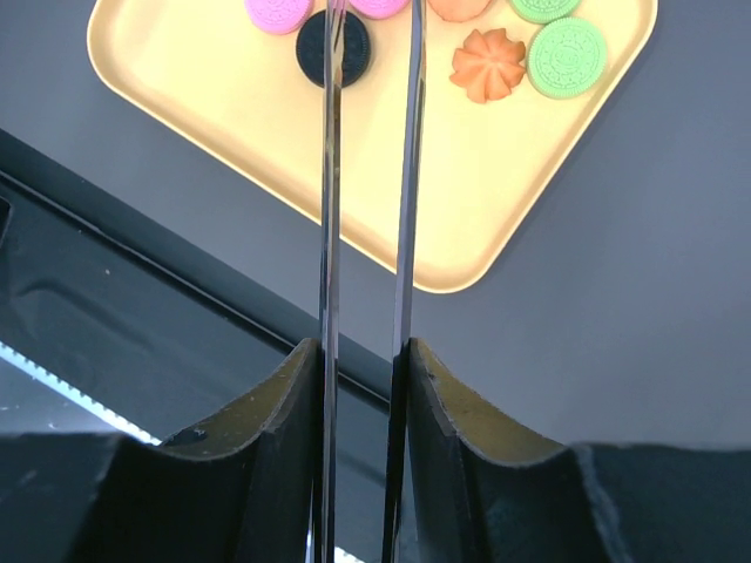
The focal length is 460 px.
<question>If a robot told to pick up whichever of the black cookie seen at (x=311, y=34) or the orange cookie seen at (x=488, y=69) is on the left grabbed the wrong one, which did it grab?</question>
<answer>The orange cookie</answer>
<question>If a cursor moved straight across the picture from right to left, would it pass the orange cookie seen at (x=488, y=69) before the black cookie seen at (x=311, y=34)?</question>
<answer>Yes</answer>
